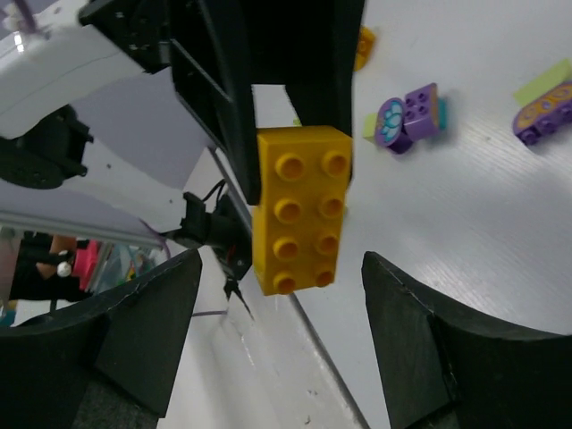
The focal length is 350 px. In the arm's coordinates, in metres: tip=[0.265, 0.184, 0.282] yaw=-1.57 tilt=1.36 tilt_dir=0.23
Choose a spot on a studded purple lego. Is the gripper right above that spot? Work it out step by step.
Studded purple lego: at (390, 136)
Going straight down, the gripper lands at: (505, 308)
Offset right in the image: about -0.073 m
Offset up in the image: about 0.205 m
Image right, in the arm's axes = (cos(yaw), sin(yaw)) = (cos(-1.57), sin(-1.57)) = (0.001, -1.000)
Image up, in the arm's axes = (-sin(yaw), cos(yaw)) = (1.000, 0.001)
Move = offset right * image right + offset up * image up = -0.073 * (0.001, -1.000) + 0.205 * (1.000, 0.001) = (0.205, 0.073) m
Goal = tip + move = (0.265, 0.184) + (0.205, 0.073) = (0.470, 0.257) m
Distance to move = sqrt(0.205^2 + 0.073^2) = 0.218 m
Lined up (within 0.02 m)? 0.218 >= 0.02, so no
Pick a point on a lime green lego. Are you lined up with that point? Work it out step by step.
Lime green lego: at (559, 73)
Going straight down, the gripper lands at: (505, 308)
Offset right in the image: about 0.094 m
Offset up in the image: about 0.181 m
Image right, in the arm's axes = (cos(yaw), sin(yaw)) = (cos(-1.57), sin(-1.57)) = (0.001, -1.000)
Image up, in the arm's axes = (-sin(yaw), cos(yaw)) = (1.000, 0.001)
Move = offset right * image right + offset up * image up = 0.094 * (0.001, -1.000) + 0.181 * (1.000, 0.001) = (0.181, -0.094) m
Goal = tip + move = (0.265, 0.184) + (0.181, -0.094) = (0.446, 0.090) m
Distance to move = sqrt(0.181^2 + (-0.094)^2) = 0.204 m
Lined up (within 0.02 m)? 0.204 >= 0.02, so no
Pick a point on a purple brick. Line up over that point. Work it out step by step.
Purple brick: at (422, 102)
Going straight down, the gripper lands at: (505, 308)
Offset right in the image: about -0.024 m
Offset up in the image: about 0.221 m
Image right, in the arm's axes = (cos(yaw), sin(yaw)) = (cos(-1.57), sin(-1.57)) = (0.001, -1.000)
Image up, in the arm's axes = (-sin(yaw), cos(yaw)) = (1.000, 0.001)
Move = offset right * image right + offset up * image up = -0.024 * (0.001, -1.000) + 0.221 * (1.000, 0.001) = (0.221, 0.024) m
Goal = tip + move = (0.265, 0.184) + (0.221, 0.024) = (0.486, 0.208) m
Distance to move = sqrt(0.221^2 + 0.024^2) = 0.222 m
Already lined up (within 0.02 m)? 0.222 >= 0.02, so no
